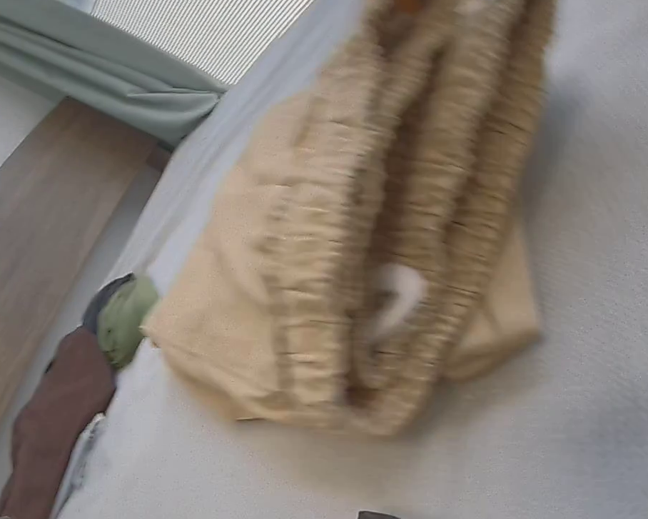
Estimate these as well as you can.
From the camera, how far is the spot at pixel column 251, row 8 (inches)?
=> 40.6 inches
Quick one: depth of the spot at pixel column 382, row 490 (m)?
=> 0.102 meters
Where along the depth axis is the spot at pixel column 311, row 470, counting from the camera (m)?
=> 0.124 meters
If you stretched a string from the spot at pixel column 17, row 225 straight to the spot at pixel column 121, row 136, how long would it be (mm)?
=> 534 millimeters
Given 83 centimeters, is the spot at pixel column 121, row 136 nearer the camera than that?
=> nope
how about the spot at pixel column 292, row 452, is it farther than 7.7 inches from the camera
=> nope
